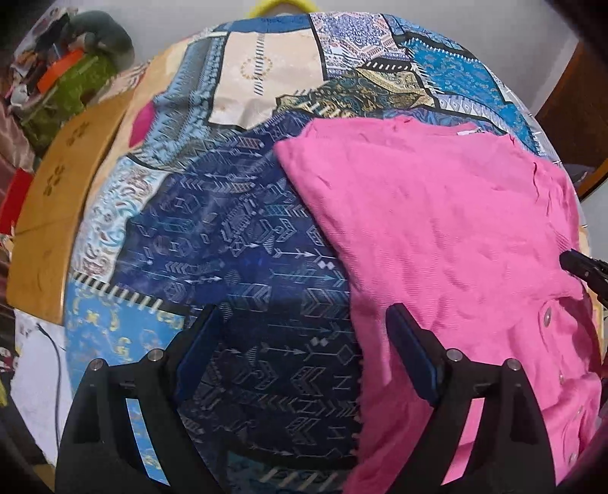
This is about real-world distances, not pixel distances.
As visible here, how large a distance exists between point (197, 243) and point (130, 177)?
0.378 ft

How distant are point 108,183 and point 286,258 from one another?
20.8 centimetres

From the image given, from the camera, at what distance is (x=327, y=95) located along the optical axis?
253 millimetres

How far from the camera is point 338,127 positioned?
0.166 metres

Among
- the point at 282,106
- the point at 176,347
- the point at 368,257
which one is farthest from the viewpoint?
the point at 282,106

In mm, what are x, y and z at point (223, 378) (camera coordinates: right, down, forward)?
(-43, 71, 105)

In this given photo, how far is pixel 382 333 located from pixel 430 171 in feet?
0.342

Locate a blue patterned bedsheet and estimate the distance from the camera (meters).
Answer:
[236, 236], 0.145 meters

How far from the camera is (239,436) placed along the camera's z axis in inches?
3.47

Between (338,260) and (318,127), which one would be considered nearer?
(338,260)

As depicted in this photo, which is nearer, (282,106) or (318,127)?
(318,127)

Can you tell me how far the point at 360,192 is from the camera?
0.417ft

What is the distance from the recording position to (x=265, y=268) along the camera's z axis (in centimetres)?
12.6

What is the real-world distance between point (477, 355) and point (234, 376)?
0.132 metres

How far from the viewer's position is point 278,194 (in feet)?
0.481

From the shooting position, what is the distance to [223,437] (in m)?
0.090

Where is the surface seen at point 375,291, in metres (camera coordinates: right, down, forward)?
(0.035, 0.022, 0.109)

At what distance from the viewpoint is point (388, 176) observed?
0.428 feet

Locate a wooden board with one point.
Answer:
(64, 198)
